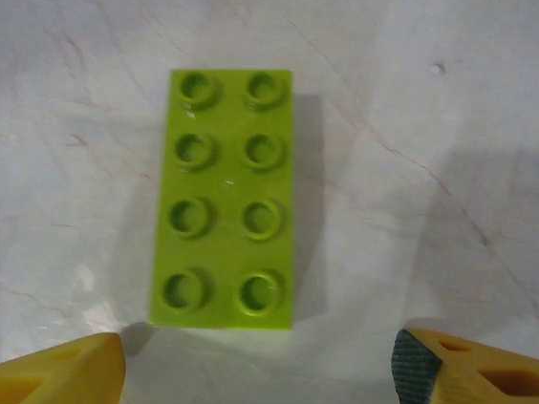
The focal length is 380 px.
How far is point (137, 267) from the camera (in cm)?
10.3
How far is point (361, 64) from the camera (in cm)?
11.6
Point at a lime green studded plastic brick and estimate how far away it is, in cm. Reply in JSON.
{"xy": [224, 246], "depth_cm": 8.4}
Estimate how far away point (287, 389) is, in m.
0.094
